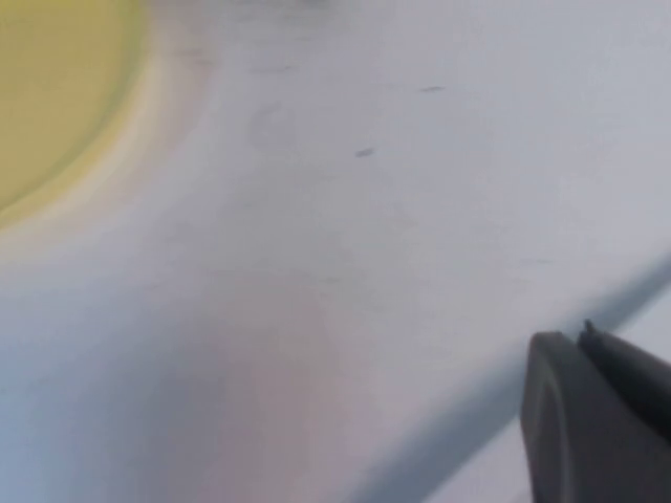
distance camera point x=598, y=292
roughly 267 mm
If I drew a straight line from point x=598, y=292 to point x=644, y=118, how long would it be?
roughly 100 mm
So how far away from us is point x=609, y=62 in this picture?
roughly 327 mm
